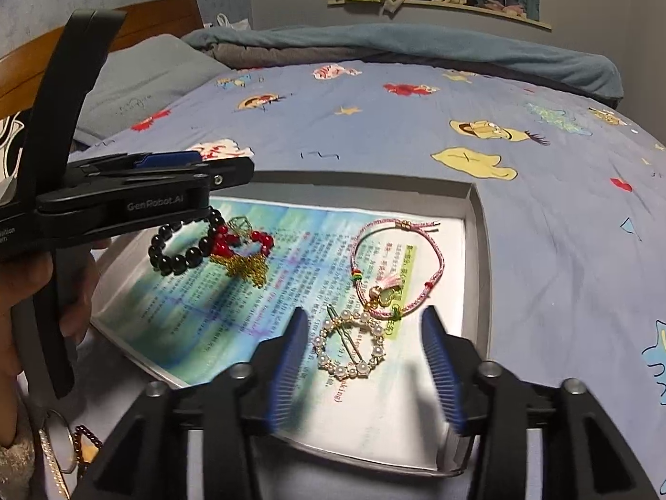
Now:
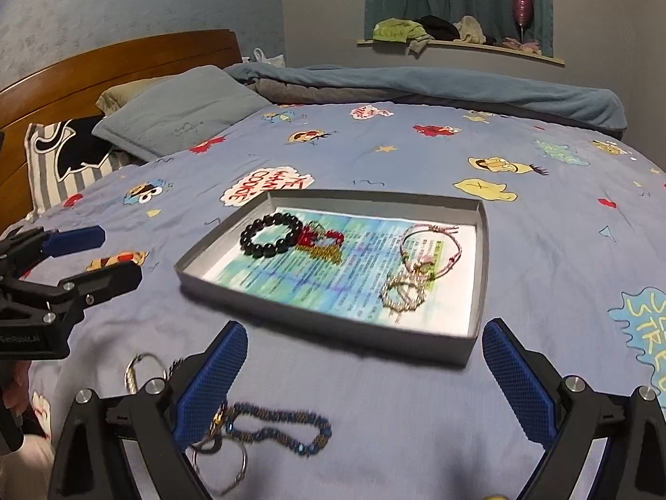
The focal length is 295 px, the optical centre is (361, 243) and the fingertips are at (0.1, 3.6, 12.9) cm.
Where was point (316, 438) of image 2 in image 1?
out of view
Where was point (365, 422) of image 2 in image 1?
out of view
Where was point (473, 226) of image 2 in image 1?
[460, 220]
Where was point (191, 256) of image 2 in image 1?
[98, 272]
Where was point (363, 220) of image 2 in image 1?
[304, 211]
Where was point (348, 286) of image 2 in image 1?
[270, 327]
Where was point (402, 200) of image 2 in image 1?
[358, 183]
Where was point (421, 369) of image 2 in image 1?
[370, 488]
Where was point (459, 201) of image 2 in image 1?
[440, 185]
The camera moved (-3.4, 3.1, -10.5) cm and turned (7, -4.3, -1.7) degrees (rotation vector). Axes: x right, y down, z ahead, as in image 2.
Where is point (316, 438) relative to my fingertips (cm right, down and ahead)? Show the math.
Same point in image 1: out of view, so can't triangulate
Depth by eye ≈ 14.7 cm
Right of the camera ≈ -2.7 cm
Down from the camera ≈ 11.7 cm
Offset = (right, down, depth) − fingertips = (-2.7, 11.7, 14.7) − (0.1, 3.6, 12.9) = (-2.8, 8.1, 1.8) cm
Between the fingers? no
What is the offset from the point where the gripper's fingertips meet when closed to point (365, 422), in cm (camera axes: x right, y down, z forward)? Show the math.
Same point in image 1: out of view, so can't triangulate
Depth by eye ≈ 15.8 cm
Right of the camera ≈ 0.3 cm
Down from the camera ≈ 11.1 cm
Offset = (right, down, depth) − fingertips = (0.3, 11.1, 15.8) − (0.1, 3.6, 12.9) = (0.2, 7.5, 2.9) cm
Between the fingers? no
